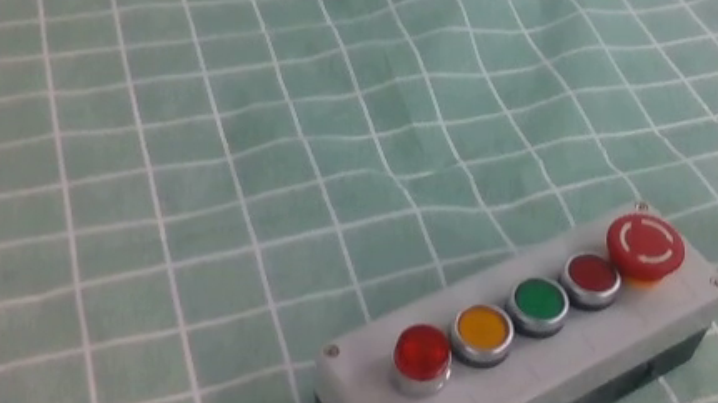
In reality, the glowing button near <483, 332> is 0.027 metres wide.
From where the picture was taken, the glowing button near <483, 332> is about 0.457 metres away.
